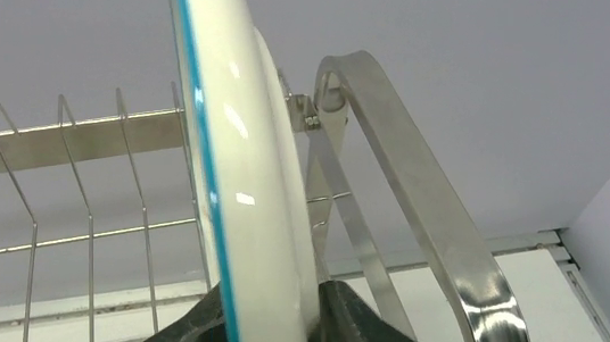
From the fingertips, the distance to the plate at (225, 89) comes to 7.8 cm.
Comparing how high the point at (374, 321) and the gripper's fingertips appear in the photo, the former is lower.
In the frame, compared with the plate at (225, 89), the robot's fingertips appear lower.
